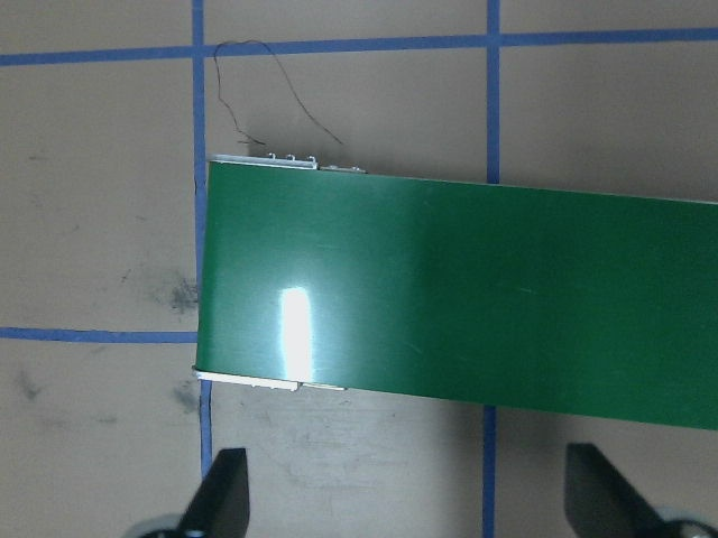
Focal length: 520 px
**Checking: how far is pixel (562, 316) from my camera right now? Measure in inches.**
14

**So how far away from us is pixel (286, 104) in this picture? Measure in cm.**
43

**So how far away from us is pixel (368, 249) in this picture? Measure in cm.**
36

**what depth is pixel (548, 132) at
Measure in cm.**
41

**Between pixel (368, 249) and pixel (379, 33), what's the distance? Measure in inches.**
7

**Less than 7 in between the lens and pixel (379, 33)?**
no

